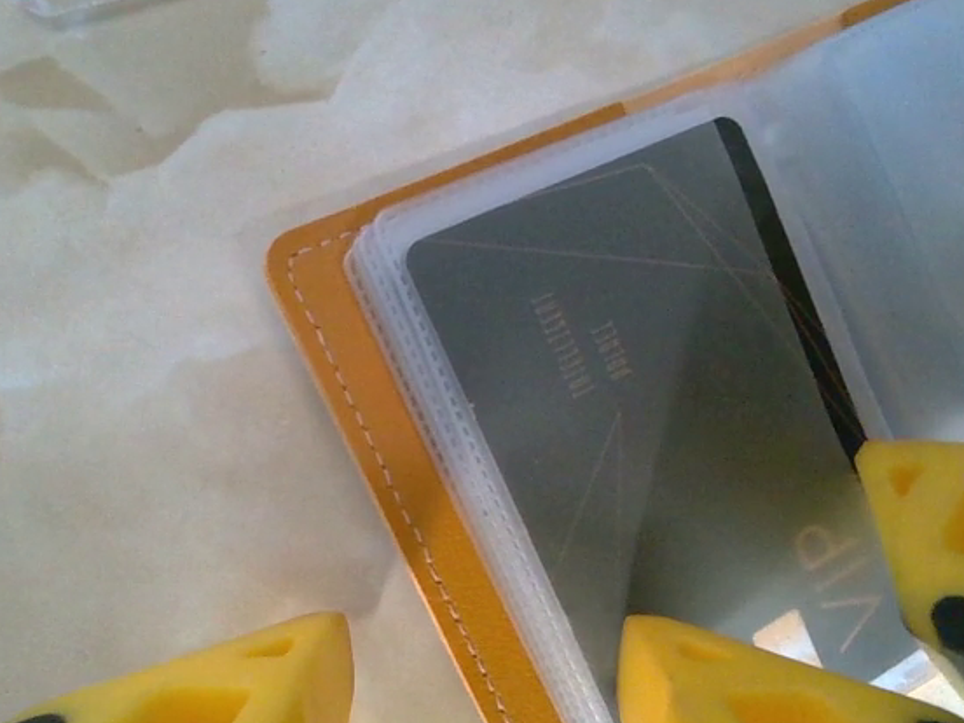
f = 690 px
(1) If the dark grey credit card at <631, 376> were knocked straight sideways toward the closer of the photo's left and right edges, which edge would it head for, left or right?
Solution: right
(2) If the image were mistakenly rotated a full 360 degrees, which side of centre would the dark grey credit card at <631, 376> land on, right or left?
Solution: right
